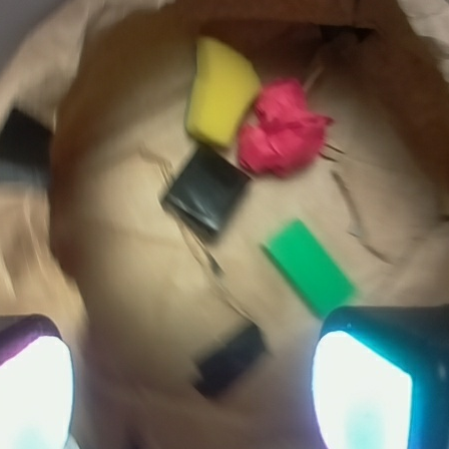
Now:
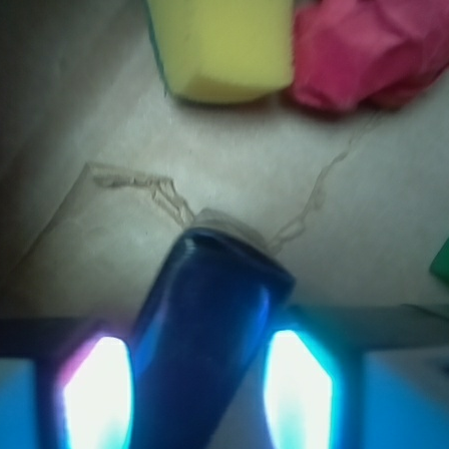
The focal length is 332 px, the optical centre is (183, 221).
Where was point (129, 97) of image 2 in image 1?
[165, 126]
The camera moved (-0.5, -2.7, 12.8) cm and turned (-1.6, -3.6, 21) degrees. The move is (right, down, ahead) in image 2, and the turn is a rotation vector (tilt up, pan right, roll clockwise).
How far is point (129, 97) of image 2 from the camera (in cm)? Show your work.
In image 1: (165, 126)
Lens distortion: small
Without the rotation = (165, 126) rotated by (1.6, 3.6, -21) degrees = (151, 126)
Parallax in y = 126 - 97 = 29 px
Pixels from centre = 126 - 221 = -95 px
Depth = (focal length · move down - pixels from centre · move ahead) / parallax = (332 · (-2.7) - (-95) · 12.8) / 29 = (-896.4 - (-1216)) / 29 = 319.6 / 29 = 11.0 cm
